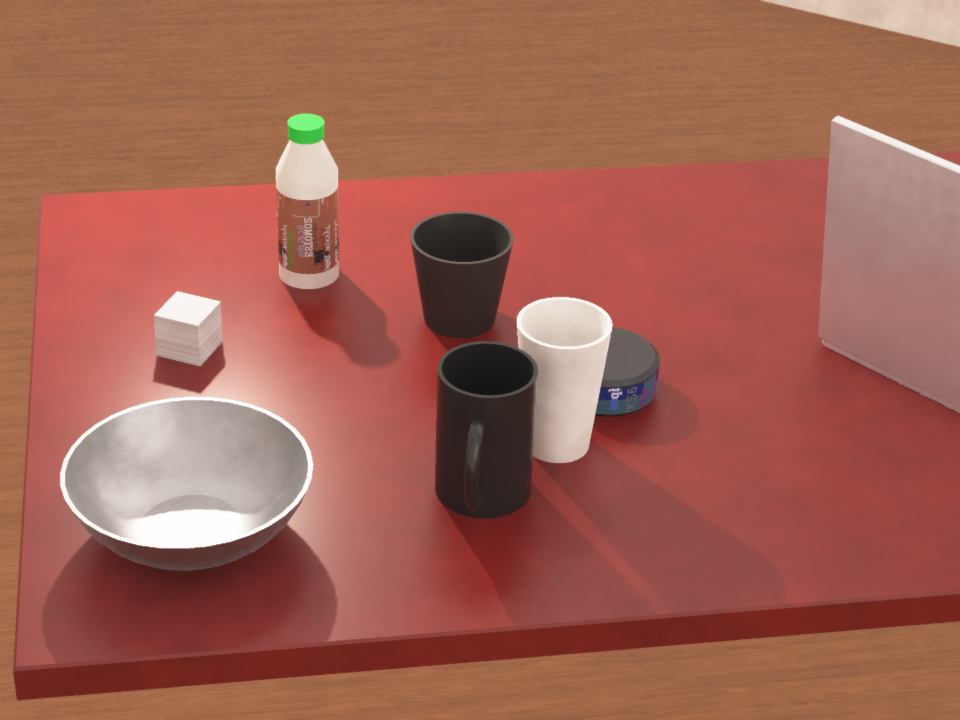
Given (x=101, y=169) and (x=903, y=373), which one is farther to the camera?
(x=101, y=169)

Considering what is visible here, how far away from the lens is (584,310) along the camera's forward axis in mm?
1490

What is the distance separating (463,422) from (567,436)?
11.7 centimetres

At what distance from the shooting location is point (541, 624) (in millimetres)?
1352

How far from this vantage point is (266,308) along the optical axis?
1674 mm

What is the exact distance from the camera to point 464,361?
4.746ft

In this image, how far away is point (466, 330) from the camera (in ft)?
5.38

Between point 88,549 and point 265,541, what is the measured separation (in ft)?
0.45

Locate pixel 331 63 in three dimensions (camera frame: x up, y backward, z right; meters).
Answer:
(0.582, -3.872, -0.291)

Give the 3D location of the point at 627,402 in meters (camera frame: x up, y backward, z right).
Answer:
(-0.033, -1.549, 0.116)

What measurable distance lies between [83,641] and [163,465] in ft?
0.59

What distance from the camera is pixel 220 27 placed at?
4.00m

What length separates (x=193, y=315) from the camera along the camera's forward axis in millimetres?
1588

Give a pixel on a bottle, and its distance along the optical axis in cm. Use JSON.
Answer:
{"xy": [307, 207], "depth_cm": 165.7}

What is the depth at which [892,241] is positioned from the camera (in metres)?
1.53

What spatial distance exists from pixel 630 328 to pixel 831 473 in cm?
24.2

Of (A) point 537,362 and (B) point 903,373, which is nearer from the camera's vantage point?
(A) point 537,362

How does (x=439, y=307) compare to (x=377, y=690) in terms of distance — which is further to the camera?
(x=377, y=690)
